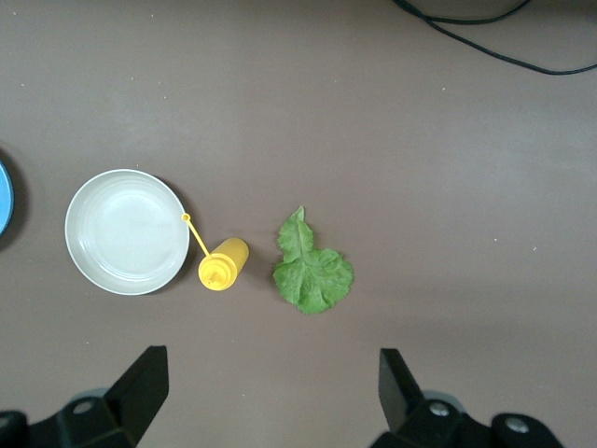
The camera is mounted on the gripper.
<question>Find a blue plate and give the pixel.</question>
<answer>(5,196)</answer>
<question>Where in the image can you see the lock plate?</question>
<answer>can't see any lock plate</answer>
<question>Locate the beige plate with one point.</question>
<answer>(127,177)</answer>
<question>Tell me the distance from the viewpoint to the yellow squeeze bottle at pixel (223,264).</question>
<answer>16.9 in</answer>
<question>the depth at the green lettuce leaf at pixel (313,272)?</question>
<answer>22.2 in</answer>
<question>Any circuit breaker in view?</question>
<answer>nope</answer>
